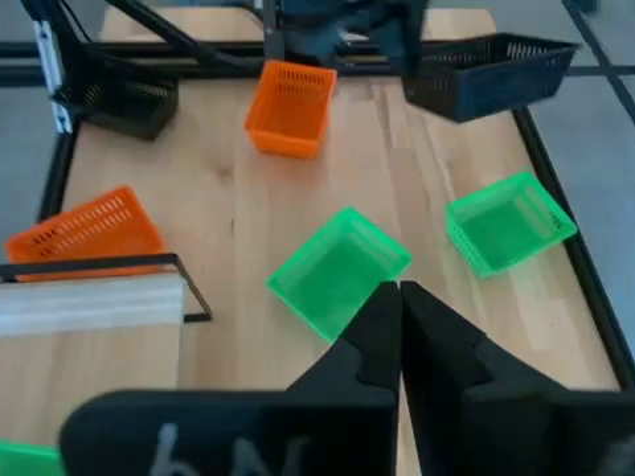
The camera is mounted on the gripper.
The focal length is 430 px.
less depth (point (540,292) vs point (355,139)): point (540,292)
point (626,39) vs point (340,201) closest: point (340,201)
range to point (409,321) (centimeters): 9.0
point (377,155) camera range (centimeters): 67.8
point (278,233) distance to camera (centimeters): 60.7
